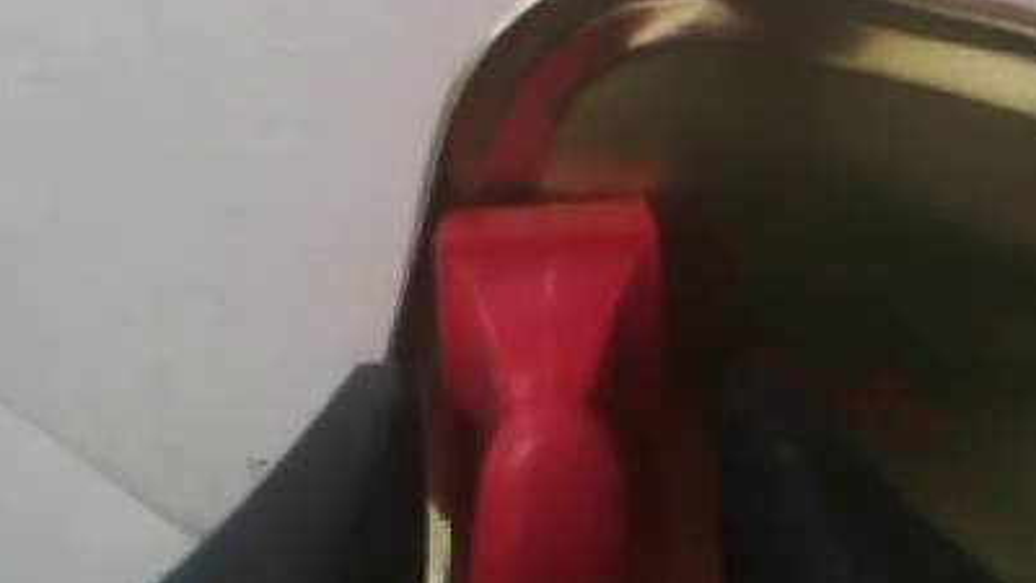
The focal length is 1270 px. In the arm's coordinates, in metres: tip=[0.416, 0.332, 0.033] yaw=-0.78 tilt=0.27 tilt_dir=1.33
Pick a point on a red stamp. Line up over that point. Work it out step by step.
Red stamp: pixel (545, 377)
Where the gripper would land: (571, 522)
Gap right in the picture ≈ -0.001 m
Gap up in the picture ≈ 0.019 m
Picture right, in the arm's axes = (cos(yaw), sin(yaw)) = (cos(-0.78), sin(-0.78)) = (0.711, -0.703)
Picture up, in the arm's axes = (-sin(yaw), cos(yaw)) = (0.703, 0.711)
Move = gap right × picture right + gap up × picture up = -0.001 × (0.711, -0.703) + 0.019 × (0.703, 0.711) = (0.013, 0.014) m
Goal = tip + move = (0.416, 0.332) + (0.013, 0.014) = (0.429, 0.346) m
Length of the move = √(0.013² + 0.014²) = 0.019 m
Lined up before moving (within 0.02 m)? 0.019 < 0.02, so yes
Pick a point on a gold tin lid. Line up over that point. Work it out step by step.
Gold tin lid: pixel (972, 195)
Where the gripper would land: (571, 522)
Gap right in the picture ≈ 0.038 m
Gap up in the picture ≈ 0.030 m
Picture right, in the arm's axes = (cos(yaw), sin(yaw)) = (cos(-0.78), sin(-0.78)) = (0.711, -0.703)
Picture up, in the arm's axes = (-sin(yaw), cos(yaw)) = (0.703, 0.711)
Move = gap right × picture right + gap up × picture up = 0.038 × (0.711, -0.703) + 0.030 × (0.703, 0.711) = (0.048, -0.005) m
Goal = tip + move = (0.416, 0.332) + (0.048, -0.005) = (0.464, 0.327) m
Length of the move = √(0.048² + (-0.005)²) = 0.048 m
Lined up before moving (within 0.02 m)? 0.048 ≥ 0.02, so no
